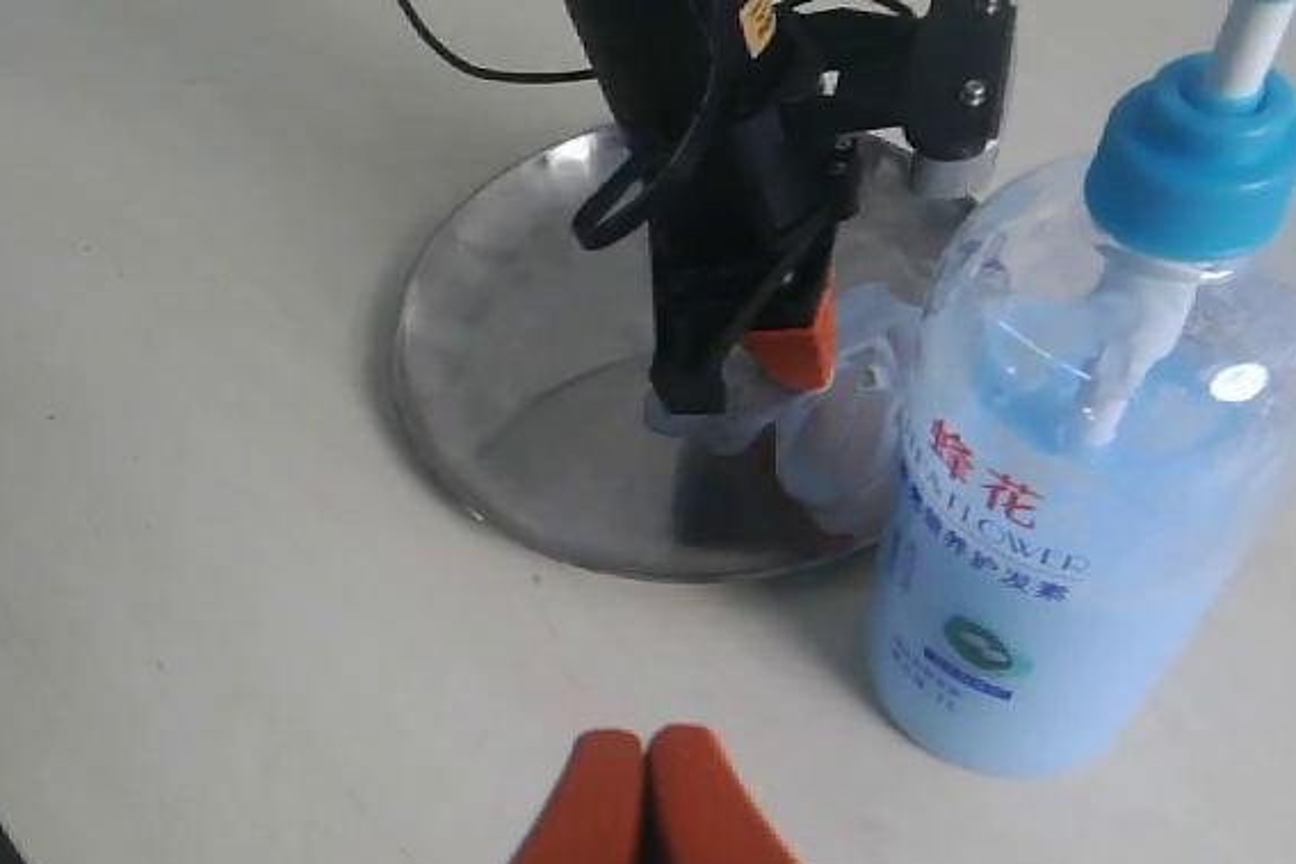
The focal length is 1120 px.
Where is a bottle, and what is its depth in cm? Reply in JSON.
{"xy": [1080, 523], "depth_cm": 24.2}
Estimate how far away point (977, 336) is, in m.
0.240
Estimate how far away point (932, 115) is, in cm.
33.7
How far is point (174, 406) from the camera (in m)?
0.480
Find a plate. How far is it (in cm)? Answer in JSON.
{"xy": [521, 386], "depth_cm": 46.7}
